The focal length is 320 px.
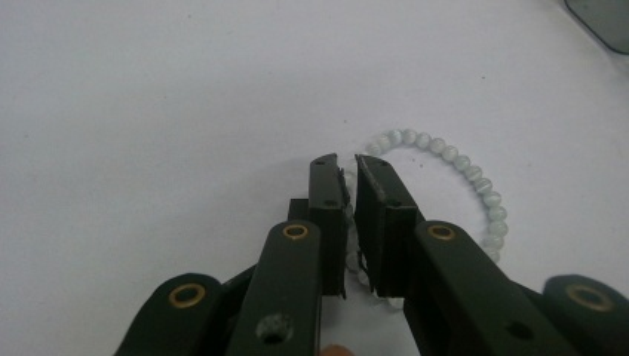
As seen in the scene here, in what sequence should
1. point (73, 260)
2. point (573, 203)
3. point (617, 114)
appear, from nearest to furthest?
point (73, 260) → point (573, 203) → point (617, 114)

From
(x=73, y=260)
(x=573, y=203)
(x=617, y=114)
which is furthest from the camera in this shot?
(x=617, y=114)

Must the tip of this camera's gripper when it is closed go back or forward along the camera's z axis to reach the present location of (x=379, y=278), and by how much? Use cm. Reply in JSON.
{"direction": "back", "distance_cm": 3.5}

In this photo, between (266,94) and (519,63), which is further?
(519,63)

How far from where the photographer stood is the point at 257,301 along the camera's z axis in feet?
0.17

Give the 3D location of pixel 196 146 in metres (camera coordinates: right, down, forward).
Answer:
(-0.043, -0.012, 0.116)

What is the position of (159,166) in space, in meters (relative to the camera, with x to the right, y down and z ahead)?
(-0.054, -0.004, 0.111)

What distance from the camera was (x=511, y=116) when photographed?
0.14m

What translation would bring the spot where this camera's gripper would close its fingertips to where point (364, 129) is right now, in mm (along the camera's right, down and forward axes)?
(10, -21, 18)

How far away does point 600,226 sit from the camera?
0.407 ft

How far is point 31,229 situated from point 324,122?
102mm

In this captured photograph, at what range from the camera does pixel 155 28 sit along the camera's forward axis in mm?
139

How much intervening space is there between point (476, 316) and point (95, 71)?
5.81 inches

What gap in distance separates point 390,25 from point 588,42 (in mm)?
112

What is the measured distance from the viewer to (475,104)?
143 mm

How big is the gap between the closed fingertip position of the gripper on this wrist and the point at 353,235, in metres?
0.02

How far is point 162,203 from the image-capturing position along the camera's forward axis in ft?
0.34

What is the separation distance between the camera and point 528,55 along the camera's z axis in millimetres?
163

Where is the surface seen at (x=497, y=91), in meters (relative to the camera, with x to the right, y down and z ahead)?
(0.085, -0.040, 0.149)

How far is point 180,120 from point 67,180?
41 mm

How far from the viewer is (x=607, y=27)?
16.9 cm

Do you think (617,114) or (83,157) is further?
(617,114)

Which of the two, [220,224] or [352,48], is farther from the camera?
[352,48]

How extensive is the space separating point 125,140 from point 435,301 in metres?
0.11

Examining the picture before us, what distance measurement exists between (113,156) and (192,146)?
2.6 cm

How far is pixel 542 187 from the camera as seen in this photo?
0.420ft

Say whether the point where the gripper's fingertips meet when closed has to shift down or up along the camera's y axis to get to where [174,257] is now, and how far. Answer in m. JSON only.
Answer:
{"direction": "down", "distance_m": 0.022}
